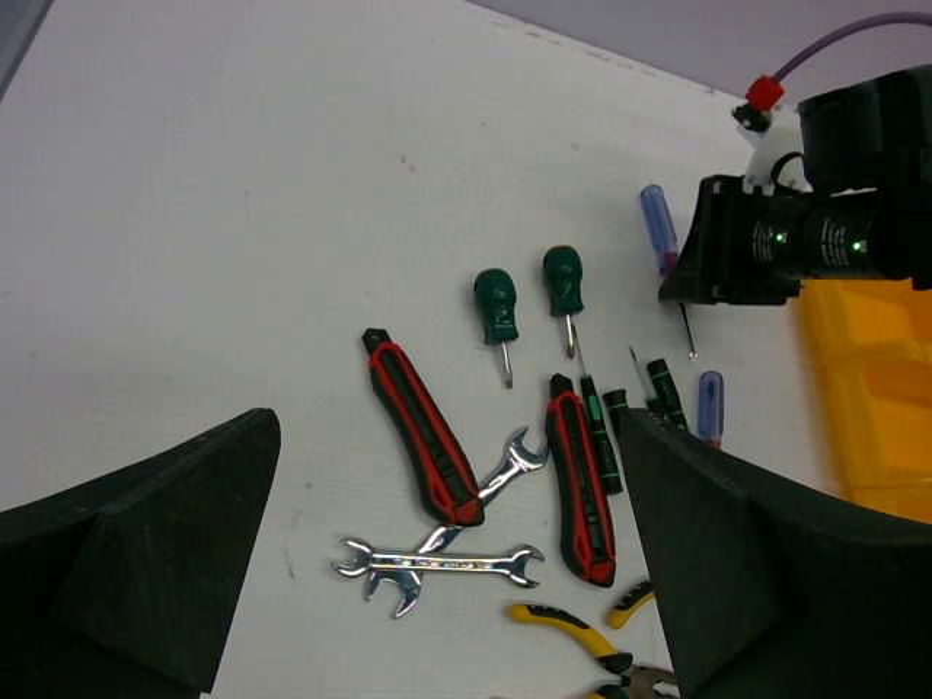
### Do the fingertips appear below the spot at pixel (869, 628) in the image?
no

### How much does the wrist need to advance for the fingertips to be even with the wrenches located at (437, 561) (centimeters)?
5.3 centimeters

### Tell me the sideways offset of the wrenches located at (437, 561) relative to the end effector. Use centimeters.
left by 1.6 centimeters

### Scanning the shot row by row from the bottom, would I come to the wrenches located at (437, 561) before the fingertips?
yes

